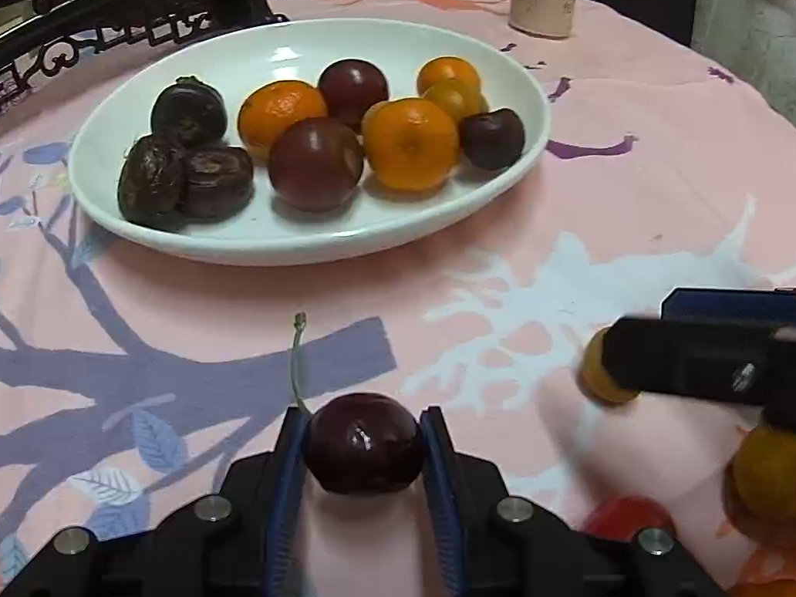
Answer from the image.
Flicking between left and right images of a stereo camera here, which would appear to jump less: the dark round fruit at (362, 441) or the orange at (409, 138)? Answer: The orange
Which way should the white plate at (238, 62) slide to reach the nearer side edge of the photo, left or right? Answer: Left
